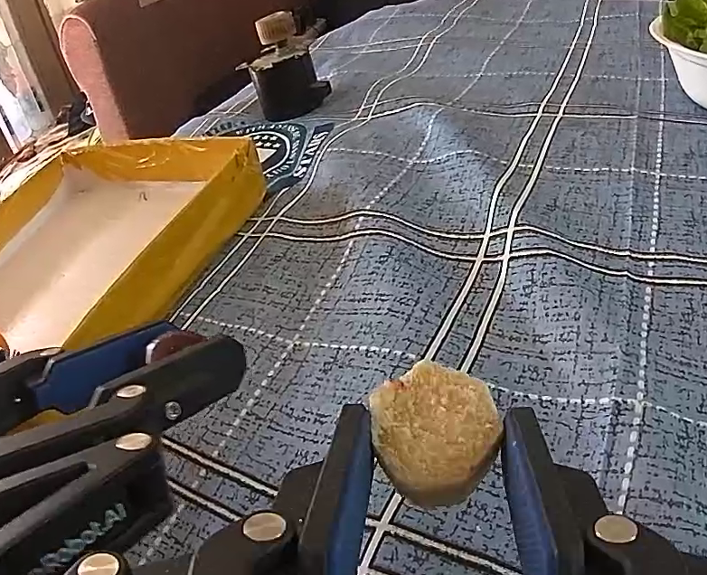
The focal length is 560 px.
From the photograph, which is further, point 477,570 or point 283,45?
point 283,45

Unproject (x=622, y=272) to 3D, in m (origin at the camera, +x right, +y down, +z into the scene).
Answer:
(0.119, -0.006, 0.227)

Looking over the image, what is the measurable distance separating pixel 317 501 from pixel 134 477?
3.9 centimetres

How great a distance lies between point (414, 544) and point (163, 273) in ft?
0.659

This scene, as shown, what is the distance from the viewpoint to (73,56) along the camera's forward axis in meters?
1.265

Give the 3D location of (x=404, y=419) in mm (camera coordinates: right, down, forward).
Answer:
(11, 29, 120)

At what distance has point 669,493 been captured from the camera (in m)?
0.147

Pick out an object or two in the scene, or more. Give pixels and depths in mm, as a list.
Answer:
- pale beige cut fruit chunk [437,433]: 117 mm

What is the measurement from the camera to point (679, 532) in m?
0.136

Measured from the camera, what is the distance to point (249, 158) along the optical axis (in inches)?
14.09

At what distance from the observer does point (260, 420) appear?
0.751 ft

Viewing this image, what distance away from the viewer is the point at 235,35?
59.21 inches

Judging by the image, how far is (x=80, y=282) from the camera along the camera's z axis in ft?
1.167

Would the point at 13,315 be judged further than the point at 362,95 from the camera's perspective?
No

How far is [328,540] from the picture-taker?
8.2cm

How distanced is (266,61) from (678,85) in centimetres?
35.7

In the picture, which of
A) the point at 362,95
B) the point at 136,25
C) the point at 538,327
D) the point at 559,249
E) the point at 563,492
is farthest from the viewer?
the point at 136,25

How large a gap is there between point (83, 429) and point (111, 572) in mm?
54
